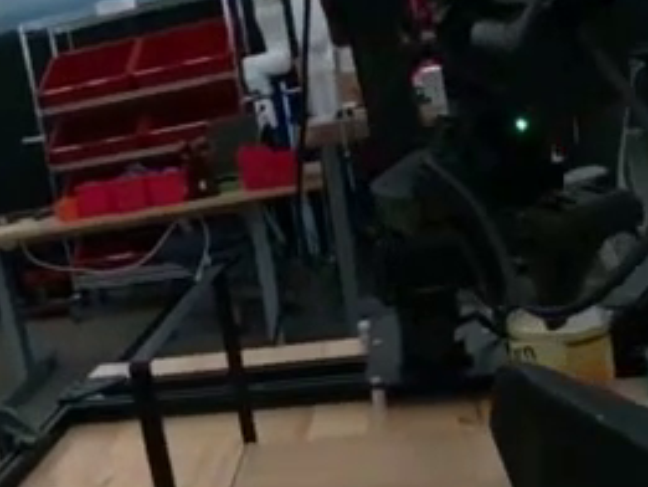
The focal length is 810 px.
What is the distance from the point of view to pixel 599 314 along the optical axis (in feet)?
2.008

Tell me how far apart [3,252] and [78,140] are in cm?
64.5

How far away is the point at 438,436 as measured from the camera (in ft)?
1.864

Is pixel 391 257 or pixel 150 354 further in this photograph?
pixel 391 257

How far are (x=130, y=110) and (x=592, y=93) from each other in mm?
3433

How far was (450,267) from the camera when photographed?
0.716 meters

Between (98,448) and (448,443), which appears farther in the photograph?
(98,448)

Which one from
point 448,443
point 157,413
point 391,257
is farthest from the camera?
point 391,257

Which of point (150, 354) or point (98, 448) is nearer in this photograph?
point (150, 354)

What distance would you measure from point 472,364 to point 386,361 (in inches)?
2.95

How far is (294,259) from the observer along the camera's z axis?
3.647 metres

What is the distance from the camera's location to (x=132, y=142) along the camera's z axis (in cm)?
355.9

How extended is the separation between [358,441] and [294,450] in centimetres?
4.5

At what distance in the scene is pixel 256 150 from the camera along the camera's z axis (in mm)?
3109

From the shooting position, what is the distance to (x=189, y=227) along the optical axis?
11.922 ft

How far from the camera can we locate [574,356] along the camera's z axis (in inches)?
23.03

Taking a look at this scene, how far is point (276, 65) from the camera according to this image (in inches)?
109.23

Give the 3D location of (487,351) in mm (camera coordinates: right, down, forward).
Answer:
(144, 98, 769)

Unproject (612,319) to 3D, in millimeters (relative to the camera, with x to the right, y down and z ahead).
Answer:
(240, 66, 745)

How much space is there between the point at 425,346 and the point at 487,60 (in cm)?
32.9

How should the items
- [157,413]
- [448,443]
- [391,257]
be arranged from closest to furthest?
1. [157,413]
2. [448,443]
3. [391,257]

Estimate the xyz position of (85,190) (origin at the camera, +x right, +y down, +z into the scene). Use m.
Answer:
(-0.998, -0.226, 3.268)

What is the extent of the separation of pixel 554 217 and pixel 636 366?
303 mm
